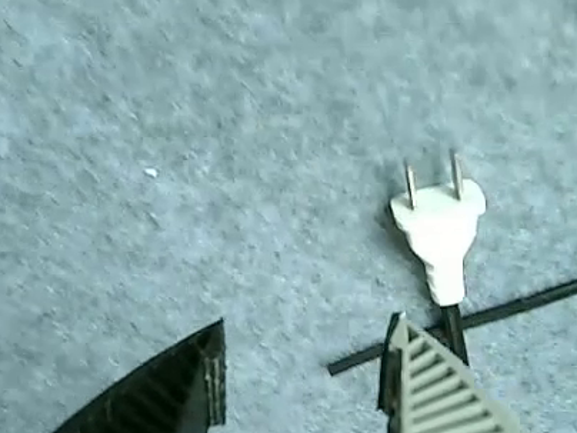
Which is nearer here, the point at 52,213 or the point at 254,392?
the point at 52,213

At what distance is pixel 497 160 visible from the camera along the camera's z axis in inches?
7.16

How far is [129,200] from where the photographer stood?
189 millimetres

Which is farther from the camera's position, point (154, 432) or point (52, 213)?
point (52, 213)

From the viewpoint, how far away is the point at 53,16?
0.540 ft

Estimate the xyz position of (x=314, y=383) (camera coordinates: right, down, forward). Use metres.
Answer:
(0.009, 0.059, 0.225)

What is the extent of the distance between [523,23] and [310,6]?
0.052 metres

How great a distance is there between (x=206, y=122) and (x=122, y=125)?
0.023 m

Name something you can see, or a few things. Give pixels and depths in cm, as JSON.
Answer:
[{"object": "plug", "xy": [439, 222], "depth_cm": 18.0}]

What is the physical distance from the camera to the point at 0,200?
0.189 meters

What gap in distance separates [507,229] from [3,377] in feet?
0.581

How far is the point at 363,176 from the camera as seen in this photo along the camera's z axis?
7.30 inches

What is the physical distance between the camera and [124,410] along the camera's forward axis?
0.099 m

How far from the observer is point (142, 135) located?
0.589 ft

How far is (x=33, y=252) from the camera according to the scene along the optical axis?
0.198m

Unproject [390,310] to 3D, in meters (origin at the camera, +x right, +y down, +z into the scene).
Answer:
(0.033, 0.031, 0.209)

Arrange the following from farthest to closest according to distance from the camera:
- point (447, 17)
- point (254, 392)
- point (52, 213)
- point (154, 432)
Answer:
point (254, 392) → point (52, 213) → point (447, 17) → point (154, 432)

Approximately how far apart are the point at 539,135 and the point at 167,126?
10.0 cm
